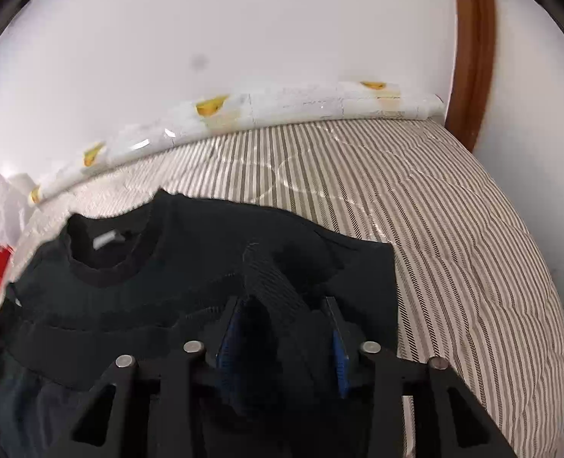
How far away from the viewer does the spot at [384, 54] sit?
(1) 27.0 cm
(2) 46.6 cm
1
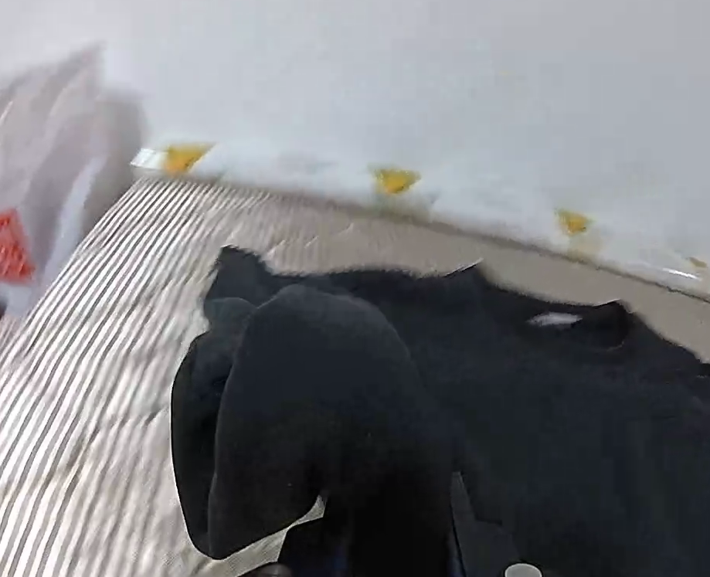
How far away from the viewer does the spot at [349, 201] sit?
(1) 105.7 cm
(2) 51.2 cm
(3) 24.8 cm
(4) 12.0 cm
2
